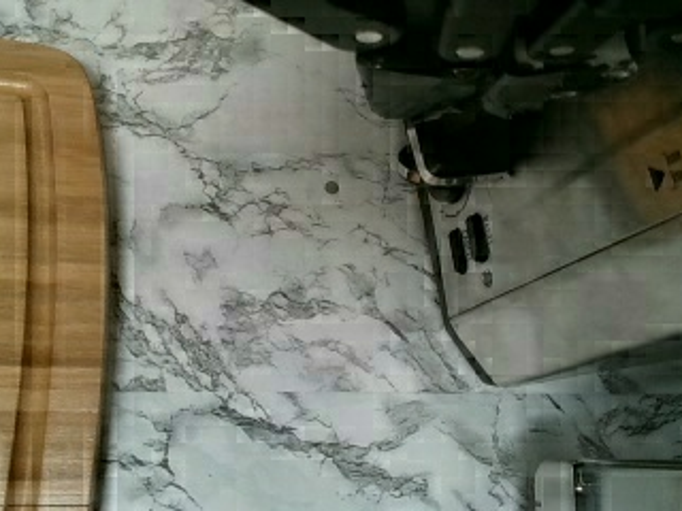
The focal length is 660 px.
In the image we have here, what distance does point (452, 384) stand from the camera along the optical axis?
0.888 feet

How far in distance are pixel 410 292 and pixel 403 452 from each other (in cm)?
6.4

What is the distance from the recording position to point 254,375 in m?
0.254

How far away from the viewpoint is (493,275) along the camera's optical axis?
0.214m

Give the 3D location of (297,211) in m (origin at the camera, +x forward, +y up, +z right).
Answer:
(0.276, 0.018, -0.018)

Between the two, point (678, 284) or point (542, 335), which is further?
point (542, 335)

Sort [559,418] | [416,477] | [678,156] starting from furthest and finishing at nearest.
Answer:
[559,418], [416,477], [678,156]

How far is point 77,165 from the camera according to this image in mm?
241

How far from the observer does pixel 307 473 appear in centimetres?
24.8

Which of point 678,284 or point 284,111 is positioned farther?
point 284,111

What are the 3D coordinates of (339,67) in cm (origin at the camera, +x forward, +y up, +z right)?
(29.8, 8.6, -0.1)

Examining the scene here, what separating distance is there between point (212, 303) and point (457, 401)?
10.6 centimetres

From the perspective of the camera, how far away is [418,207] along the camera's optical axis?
0.948 feet

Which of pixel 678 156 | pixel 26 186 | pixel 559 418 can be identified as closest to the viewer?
pixel 678 156

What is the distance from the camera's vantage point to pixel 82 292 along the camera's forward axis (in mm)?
230

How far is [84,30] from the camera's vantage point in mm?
275

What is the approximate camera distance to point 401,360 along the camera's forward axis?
269 millimetres

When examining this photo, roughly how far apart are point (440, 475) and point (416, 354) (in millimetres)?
48

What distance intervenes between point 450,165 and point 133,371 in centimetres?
13.8

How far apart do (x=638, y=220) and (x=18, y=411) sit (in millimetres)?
195

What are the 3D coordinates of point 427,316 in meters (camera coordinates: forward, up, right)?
(0.276, -0.025, 0.036)

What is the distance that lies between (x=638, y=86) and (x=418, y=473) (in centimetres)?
16.7

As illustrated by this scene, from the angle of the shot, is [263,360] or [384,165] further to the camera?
[384,165]
